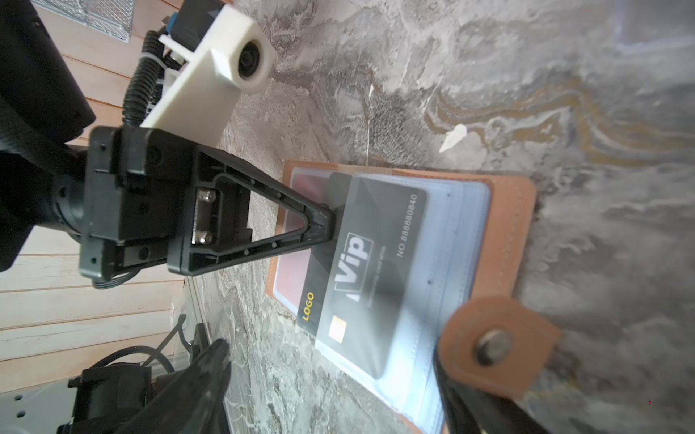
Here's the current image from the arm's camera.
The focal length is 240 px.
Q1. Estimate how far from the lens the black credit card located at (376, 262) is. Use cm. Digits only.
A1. 11.7

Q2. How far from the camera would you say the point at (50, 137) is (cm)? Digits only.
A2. 12.8

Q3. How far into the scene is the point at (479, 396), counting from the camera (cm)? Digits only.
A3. 6.8

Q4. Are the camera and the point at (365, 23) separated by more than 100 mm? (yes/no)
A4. Yes

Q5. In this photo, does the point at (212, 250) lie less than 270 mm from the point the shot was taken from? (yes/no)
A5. Yes

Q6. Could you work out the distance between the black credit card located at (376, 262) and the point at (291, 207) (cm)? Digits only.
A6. 5.2

